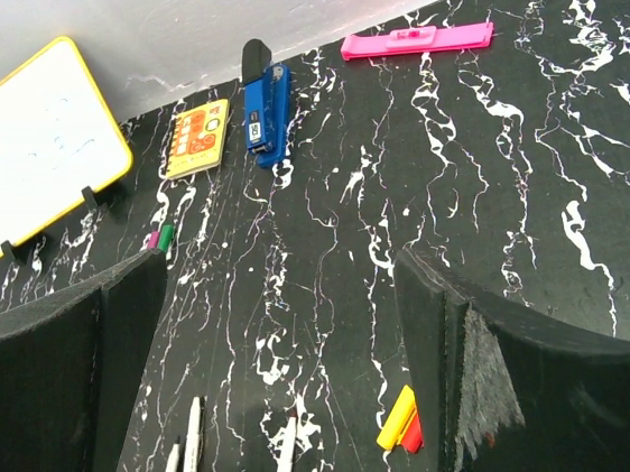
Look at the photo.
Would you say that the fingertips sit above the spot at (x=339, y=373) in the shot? Yes
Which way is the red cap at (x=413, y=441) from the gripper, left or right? Right
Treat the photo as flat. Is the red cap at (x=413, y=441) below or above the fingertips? Below
